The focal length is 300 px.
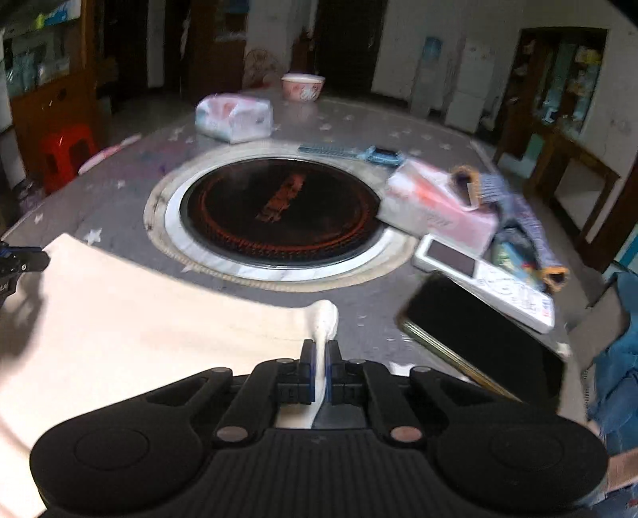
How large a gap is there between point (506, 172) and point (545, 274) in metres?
3.27

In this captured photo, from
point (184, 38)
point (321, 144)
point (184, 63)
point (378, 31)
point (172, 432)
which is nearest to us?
point (172, 432)

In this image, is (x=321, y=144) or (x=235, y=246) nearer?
(x=235, y=246)

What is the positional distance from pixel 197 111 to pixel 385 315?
1.537 feet

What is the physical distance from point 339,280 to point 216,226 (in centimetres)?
13.5

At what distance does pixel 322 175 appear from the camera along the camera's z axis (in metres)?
0.38

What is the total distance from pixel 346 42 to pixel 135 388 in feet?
15.63

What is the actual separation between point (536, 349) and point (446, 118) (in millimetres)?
4306

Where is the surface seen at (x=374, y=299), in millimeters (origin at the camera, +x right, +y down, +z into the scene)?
(44, 19, 234)

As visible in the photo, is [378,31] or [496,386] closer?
[496,386]

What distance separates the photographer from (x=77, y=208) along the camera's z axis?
275 mm

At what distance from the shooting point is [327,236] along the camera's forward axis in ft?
0.95

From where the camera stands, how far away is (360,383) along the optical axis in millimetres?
92

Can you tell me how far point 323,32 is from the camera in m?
3.26

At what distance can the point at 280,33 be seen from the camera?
9.435 feet

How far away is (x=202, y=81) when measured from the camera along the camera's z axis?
2.79 metres

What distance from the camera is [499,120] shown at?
3.27 metres

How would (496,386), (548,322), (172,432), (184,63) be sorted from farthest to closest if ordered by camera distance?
(184,63)
(548,322)
(496,386)
(172,432)

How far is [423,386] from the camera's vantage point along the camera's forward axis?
76 millimetres

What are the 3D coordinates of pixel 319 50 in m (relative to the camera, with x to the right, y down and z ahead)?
(0.006, -3.317, 3.439)

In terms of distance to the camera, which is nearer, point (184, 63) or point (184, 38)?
point (184, 38)

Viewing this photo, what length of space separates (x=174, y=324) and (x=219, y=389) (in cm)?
13.2

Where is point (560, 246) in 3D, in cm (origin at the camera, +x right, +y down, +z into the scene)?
(187.3, -22.5, 171.6)
